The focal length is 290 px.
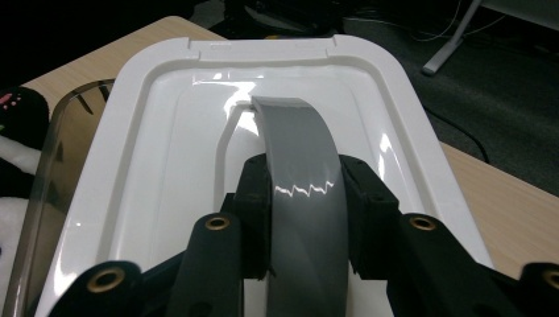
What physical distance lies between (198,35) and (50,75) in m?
0.256

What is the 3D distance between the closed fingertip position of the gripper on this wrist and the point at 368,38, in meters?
1.863

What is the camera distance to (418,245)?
61 millimetres

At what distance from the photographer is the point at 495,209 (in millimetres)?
348

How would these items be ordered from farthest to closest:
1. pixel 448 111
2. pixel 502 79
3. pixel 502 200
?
pixel 502 79 → pixel 448 111 → pixel 502 200

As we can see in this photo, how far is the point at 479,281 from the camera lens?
0.050 m

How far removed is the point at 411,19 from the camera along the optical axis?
6.051 ft

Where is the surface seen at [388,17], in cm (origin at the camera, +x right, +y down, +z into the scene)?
(71.9, -92.2, 187.4)

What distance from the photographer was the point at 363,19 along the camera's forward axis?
188.2cm

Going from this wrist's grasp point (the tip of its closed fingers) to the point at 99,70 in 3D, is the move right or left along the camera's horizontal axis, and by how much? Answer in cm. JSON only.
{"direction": "left", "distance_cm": 30.9}

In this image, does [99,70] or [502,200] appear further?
[99,70]

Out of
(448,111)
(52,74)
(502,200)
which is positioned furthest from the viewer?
(448,111)

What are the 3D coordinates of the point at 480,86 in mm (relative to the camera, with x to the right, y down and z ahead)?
(1075, -382, 1516)

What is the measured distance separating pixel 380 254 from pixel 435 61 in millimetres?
1800

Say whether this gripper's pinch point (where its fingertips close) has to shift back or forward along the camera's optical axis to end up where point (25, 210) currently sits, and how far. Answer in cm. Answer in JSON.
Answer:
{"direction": "forward", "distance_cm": 11.8}

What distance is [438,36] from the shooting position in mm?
1716

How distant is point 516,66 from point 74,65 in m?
2.105

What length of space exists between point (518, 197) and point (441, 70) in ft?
4.797

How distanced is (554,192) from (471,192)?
1151 millimetres

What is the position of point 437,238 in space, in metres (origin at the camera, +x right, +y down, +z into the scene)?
(0.035, 0.018, 0.063)

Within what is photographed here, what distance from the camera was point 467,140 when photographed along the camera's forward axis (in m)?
1.282

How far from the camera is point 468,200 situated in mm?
354

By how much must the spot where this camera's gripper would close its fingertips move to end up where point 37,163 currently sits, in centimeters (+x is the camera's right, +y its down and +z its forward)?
(-24.2, -0.2, 16.2)

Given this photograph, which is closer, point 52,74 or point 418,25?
point 52,74

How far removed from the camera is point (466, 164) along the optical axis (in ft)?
1.273

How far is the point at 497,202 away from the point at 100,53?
2.150 ft

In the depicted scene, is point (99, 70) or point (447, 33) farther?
point (447, 33)
